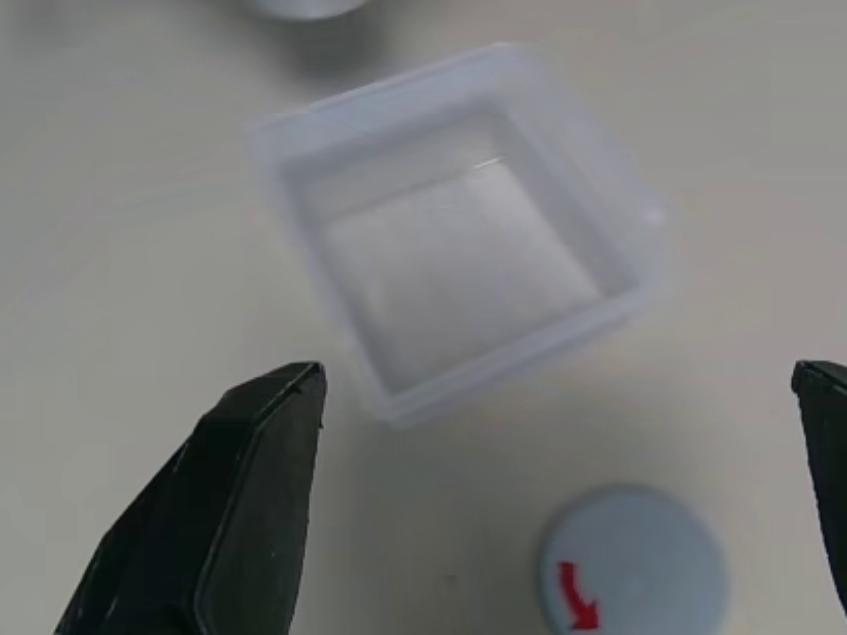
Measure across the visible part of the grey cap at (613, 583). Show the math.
Physical span ≈ 4.9 cm
Edge pixels: (540, 583), (726, 583)
Apparent span = 726 − 540 = 186 px
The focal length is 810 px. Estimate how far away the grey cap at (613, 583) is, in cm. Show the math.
Depth = focal length × physical span / apparent span = 810 × 4.9 / 186 = 21.3 cm
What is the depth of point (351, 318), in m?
0.266
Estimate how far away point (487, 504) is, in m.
0.228
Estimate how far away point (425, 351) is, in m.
0.256
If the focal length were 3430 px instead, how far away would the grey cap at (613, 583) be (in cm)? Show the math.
Depth = focal length × physical span / apparent span = 3430 × 4.9 / 186 = 90.4 cm
